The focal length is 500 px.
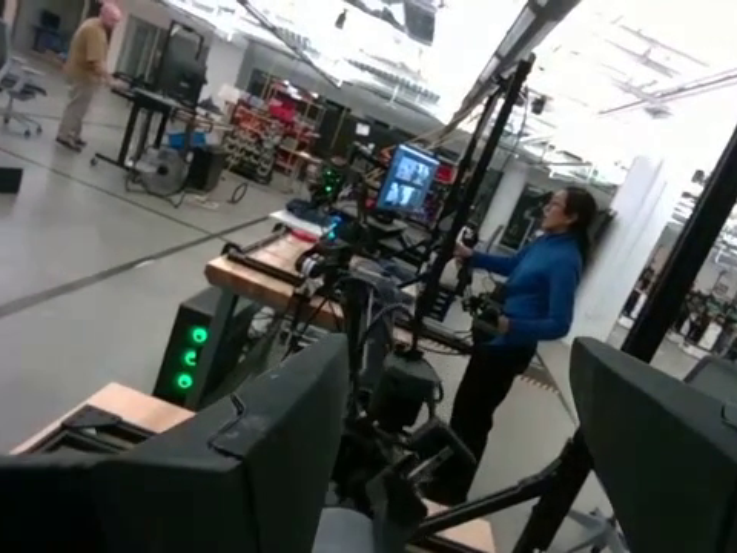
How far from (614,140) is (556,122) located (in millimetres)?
625

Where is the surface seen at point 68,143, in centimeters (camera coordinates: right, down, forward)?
(-310.3, -138.2, 548.3)

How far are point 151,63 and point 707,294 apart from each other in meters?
6.135

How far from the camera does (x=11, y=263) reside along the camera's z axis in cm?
312.9

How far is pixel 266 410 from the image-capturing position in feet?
0.241

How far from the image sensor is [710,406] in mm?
68

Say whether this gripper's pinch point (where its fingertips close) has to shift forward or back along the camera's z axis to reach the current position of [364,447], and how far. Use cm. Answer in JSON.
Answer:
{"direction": "forward", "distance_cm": 38.6}

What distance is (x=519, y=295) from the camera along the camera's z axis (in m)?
2.064

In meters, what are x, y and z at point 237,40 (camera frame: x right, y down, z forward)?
(-1.449, -2.637, 5.726)

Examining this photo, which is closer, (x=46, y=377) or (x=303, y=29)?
(x=46, y=377)

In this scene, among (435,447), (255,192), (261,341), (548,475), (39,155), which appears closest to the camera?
(435,447)

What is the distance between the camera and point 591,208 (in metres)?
2.160

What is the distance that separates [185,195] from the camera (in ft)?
18.734

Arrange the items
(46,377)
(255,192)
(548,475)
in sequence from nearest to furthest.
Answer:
(548,475), (46,377), (255,192)

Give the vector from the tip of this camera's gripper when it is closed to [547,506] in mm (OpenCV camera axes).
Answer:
(249, 326, 611)

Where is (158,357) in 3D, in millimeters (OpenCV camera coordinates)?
(-1097, 428, 2738)

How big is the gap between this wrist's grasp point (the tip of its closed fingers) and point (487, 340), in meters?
1.996

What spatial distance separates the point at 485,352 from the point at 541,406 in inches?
85.59

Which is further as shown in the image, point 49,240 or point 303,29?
point 303,29

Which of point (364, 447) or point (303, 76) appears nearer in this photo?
point (364, 447)

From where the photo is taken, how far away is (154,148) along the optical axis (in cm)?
543.6

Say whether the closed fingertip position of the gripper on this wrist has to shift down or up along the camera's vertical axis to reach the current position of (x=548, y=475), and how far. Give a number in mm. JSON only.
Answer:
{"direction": "down", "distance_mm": 278}

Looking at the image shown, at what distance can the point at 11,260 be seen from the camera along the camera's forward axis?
316.7 cm

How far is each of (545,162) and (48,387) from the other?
464.0cm

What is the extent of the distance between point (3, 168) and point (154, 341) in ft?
7.138

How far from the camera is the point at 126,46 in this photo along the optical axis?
5462mm

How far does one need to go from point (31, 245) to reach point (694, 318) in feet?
18.381
